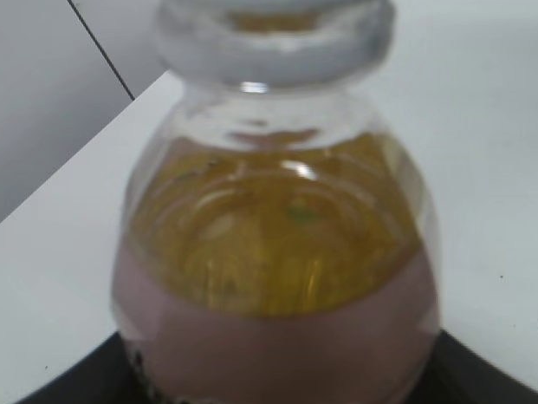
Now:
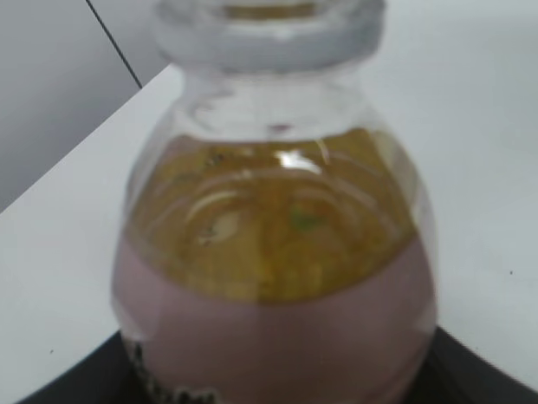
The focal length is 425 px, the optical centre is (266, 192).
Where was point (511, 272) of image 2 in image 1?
[503, 276]
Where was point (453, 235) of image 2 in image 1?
[445, 240]
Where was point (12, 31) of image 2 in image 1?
[4, 46]
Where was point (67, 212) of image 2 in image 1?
[61, 226]
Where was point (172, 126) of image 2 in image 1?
[165, 137]
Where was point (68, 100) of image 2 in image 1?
[61, 113]
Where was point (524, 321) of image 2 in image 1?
[517, 324]
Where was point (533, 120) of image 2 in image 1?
[521, 124]
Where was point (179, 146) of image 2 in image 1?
[172, 156]
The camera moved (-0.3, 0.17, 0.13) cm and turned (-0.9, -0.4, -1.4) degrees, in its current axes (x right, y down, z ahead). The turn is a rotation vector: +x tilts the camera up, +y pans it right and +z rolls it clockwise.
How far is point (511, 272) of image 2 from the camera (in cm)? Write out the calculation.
Match in image 1: (503, 276)
Lens distortion: small
With the camera's turn undone = (503, 276) rotated by (0.9, 0.4, 1.4) degrees = (504, 275)
Disparity in x = 504 - 511 = -7 px, too small to triangulate
Depth ≈ 24.6 cm
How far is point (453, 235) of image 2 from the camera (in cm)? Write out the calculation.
Match in image 1: (445, 240)
Lens distortion: small
With the camera's turn undone = (445, 240) rotated by (0.9, 0.4, 1.4) degrees = (447, 238)
Disparity in x = 447 - 453 = -6 px, too small to triangulate
Depth ≈ 27.0 cm
